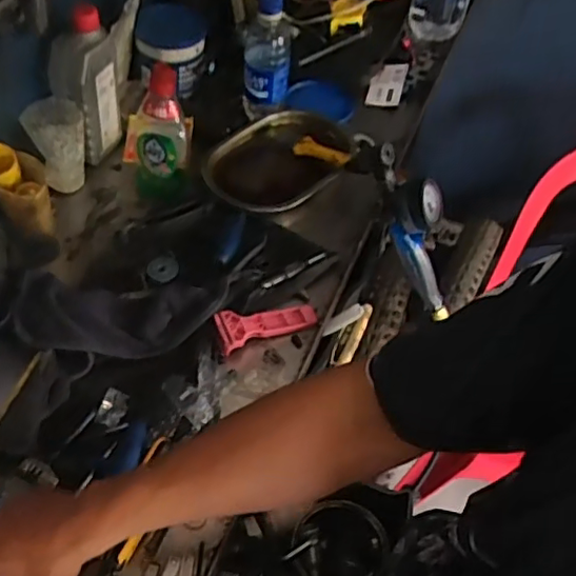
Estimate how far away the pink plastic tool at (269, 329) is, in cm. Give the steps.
Edge pixels: (219, 338), (313, 308)
Actual size across the view ≈ 11.1 cm
Size in pixels = √((313 - 219)² + (338 - 308)²) = 99 px
Focal length ≈ 620 px
Depth = focal length · actual size / size in pixels = 620 · 11.1 / 99 = 69.5 cm
